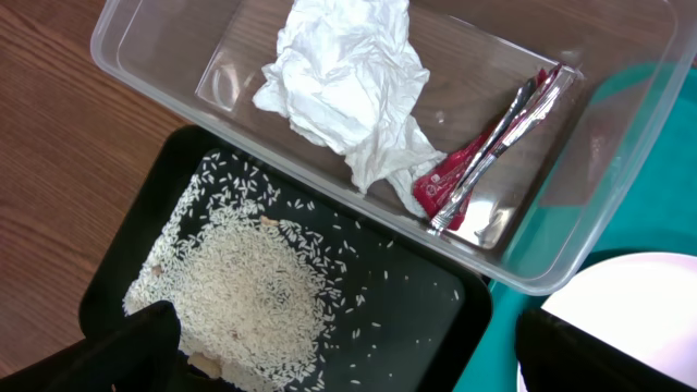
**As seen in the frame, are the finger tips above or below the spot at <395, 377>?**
above

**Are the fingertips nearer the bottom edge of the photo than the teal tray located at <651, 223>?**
yes

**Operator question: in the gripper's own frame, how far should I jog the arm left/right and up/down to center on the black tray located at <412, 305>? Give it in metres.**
right: 0.050 m; down: 0.128 m

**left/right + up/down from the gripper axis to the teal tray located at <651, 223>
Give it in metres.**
right: 0.225 m; down: 0.060 m

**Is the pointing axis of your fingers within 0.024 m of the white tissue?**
no

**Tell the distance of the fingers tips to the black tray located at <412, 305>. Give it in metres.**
0.198 m

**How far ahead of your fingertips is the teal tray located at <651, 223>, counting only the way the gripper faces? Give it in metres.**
0.155 m

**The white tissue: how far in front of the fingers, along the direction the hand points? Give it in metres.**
0.210 m

